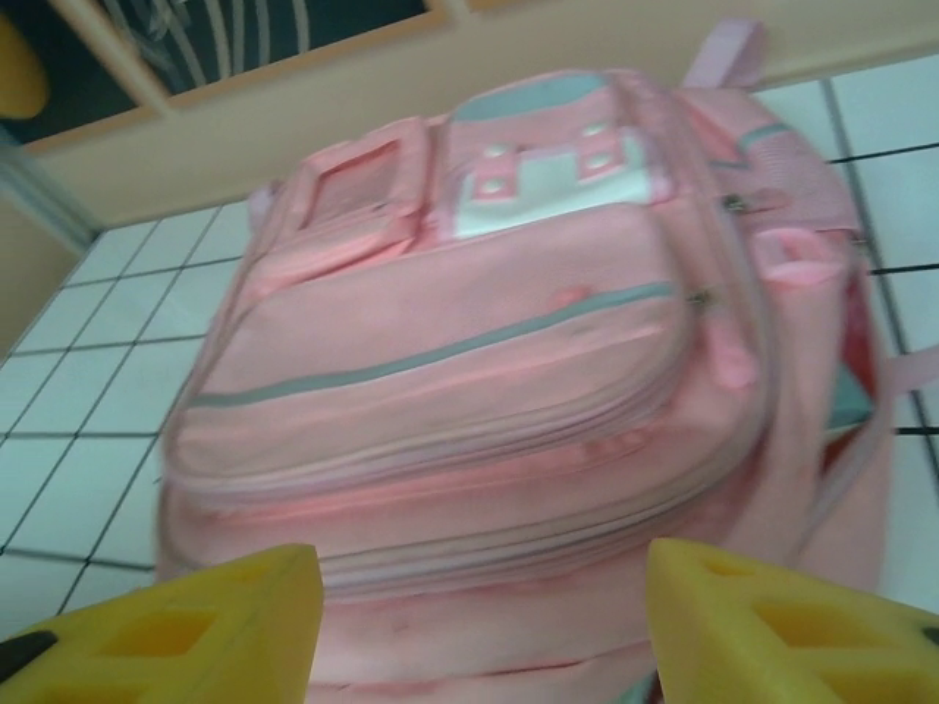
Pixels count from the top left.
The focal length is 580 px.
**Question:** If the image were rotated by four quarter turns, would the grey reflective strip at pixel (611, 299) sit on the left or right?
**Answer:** Right

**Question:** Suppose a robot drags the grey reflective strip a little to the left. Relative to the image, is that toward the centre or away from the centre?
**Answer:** Toward the centre

